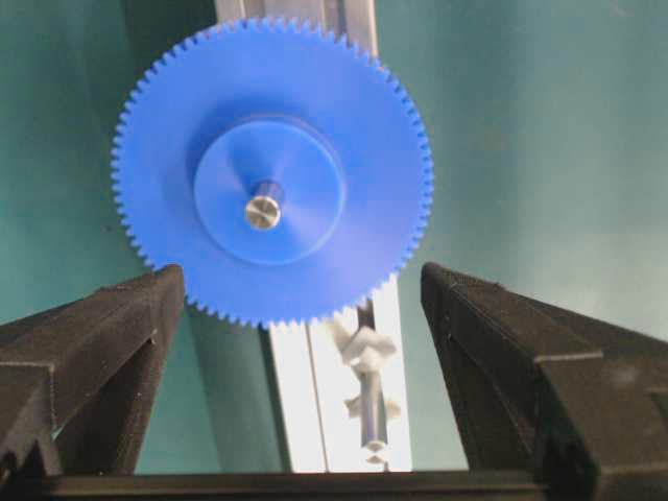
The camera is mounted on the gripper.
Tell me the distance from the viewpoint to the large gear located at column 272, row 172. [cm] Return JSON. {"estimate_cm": 23.8}
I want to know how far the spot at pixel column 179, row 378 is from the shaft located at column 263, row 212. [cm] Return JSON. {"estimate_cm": 15.6}
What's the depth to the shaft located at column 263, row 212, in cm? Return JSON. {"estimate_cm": 22.7}
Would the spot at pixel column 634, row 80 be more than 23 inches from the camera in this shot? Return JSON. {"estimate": false}
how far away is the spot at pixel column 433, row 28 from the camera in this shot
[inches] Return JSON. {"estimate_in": 10.9}
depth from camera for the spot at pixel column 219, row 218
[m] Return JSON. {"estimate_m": 0.245}
